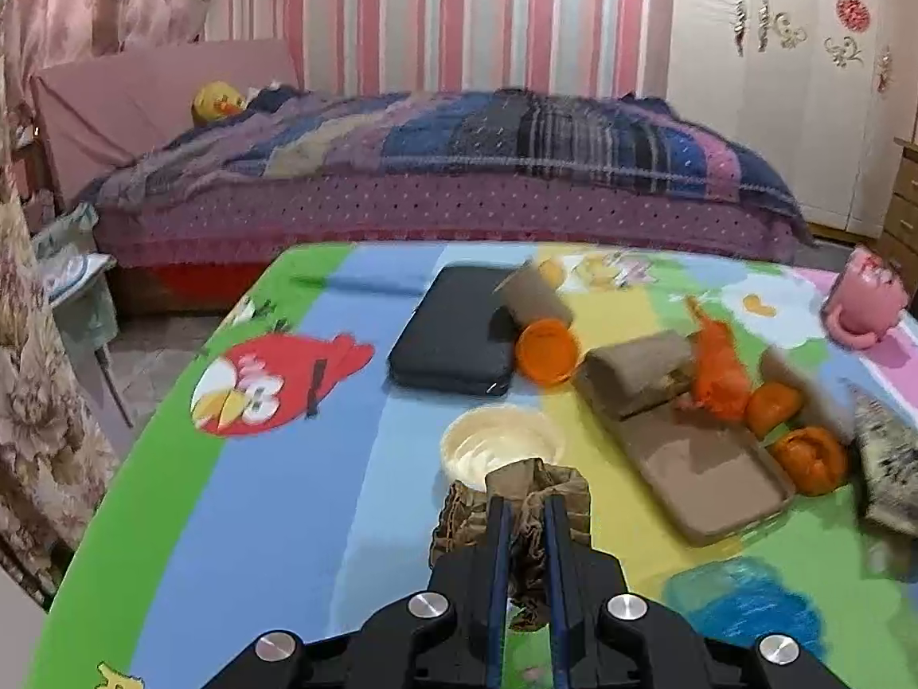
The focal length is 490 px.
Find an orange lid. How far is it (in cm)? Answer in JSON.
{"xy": [546, 354], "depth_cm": 31.3}
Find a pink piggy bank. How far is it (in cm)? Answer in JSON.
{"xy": [865, 299], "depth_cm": 36.5}
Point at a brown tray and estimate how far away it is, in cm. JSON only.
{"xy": [701, 475], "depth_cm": 25.1}
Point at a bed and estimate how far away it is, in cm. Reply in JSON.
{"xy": [447, 180], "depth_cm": 104.4}
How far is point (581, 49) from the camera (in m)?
2.399
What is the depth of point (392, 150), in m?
1.038
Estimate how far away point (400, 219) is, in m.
1.098
